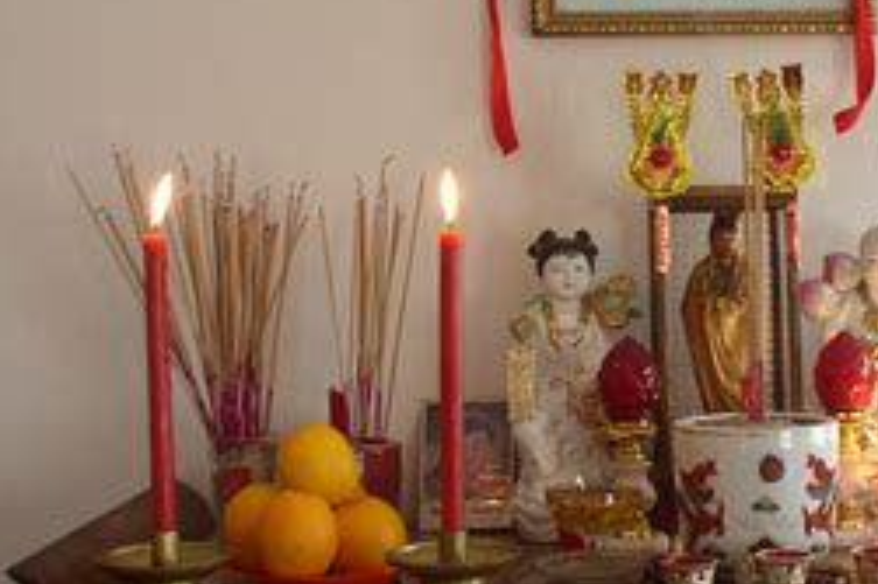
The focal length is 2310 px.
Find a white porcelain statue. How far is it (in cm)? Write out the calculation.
Pixel: (561, 375)
Opposite edges: (543, 540), (578, 232)
Size in pixels = √((578 − 543)² + (540 − 232)²) = 310 px
Physical size ≈ 31.2 cm
Depth = focal length × physical size ÷ size in pixels = 2310 × 31.2 ÷ 310 = 232.5 cm
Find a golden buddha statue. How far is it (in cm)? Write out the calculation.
Pixel: (718, 319)
Opposite edges: (718, 215), (718, 410)
Size in pixels = 410 − 215 = 195 px
Physical size ≈ 19.7 cm
Depth = focal length × physical size ÷ size in pixels = 2310 × 19.7 ÷ 195 = 233.4 cm
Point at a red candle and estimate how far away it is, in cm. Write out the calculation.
Pixel: (449, 361)
Opposite edges: (445, 169), (452, 533)
Size in pixels = √((452 − 445)² + (533 − 169)²) = 364 px
Physical size ≈ 30.7 cm
Depth = focal length × physical size ÷ size in pixels = 2310 × 30.7 ÷ 364 = 194.8 cm
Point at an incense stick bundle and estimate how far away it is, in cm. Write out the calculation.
Pixel: (215, 285)
Opposite edges: (180, 162), (257, 438)
Size in pixels = √((257 − 180)² + (438 − 162)²) = 287 px
Physical size ≈ 29.5 cm
Depth = focal length × physical size ÷ size in pixels = 2310 × 29.5 ÷ 287 = 237.4 cm
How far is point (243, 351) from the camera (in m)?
2.36
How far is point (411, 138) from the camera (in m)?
2.45
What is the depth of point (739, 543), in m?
2.12
